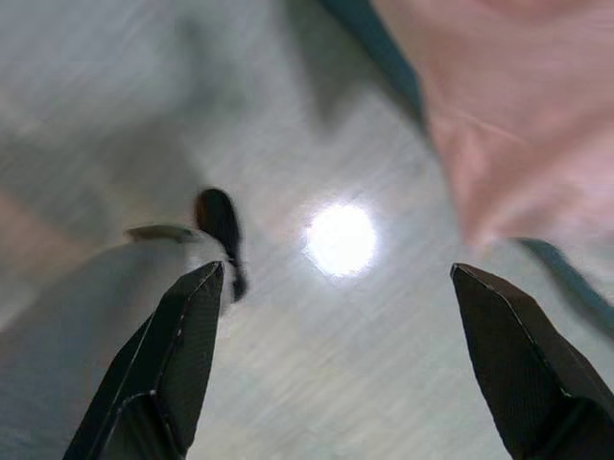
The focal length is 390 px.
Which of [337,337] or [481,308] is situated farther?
[337,337]

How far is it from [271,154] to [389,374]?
0.425m

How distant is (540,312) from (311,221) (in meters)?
0.562

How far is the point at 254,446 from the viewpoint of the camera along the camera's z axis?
0.678 meters

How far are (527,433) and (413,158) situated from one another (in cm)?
60.0

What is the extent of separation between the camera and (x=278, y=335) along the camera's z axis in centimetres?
65.7

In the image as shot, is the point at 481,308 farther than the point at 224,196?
No

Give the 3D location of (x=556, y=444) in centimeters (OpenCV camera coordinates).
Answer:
(4.5, 4.0, 7.0)

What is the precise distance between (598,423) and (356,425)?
68.1 centimetres

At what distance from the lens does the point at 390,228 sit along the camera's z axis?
654mm

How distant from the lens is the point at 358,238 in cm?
65.5

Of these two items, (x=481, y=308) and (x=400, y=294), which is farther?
(x=400, y=294)

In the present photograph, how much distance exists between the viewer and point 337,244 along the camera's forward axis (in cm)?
65.2

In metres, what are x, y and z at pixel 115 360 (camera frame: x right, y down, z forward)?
(-0.037, 0.026, 0.075)

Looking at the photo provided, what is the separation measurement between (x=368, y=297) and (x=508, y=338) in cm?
59.7

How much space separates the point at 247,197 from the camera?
0.632 m

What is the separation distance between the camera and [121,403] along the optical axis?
0.065 metres

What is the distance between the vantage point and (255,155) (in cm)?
62.4

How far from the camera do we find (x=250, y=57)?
0.603 m

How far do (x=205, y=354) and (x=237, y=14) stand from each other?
24.31 inches

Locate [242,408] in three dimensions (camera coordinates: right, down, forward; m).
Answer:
(-0.111, 0.318, 0.670)
